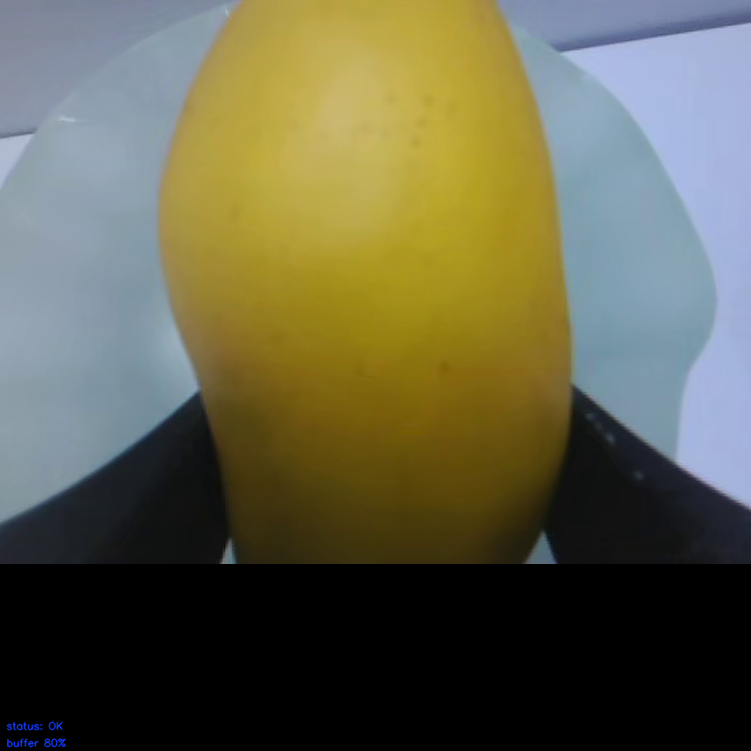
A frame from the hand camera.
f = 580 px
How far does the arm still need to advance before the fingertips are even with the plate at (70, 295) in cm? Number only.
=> 6.6
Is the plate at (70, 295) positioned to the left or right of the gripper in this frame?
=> left
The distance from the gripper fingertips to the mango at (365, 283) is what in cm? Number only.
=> 5.7
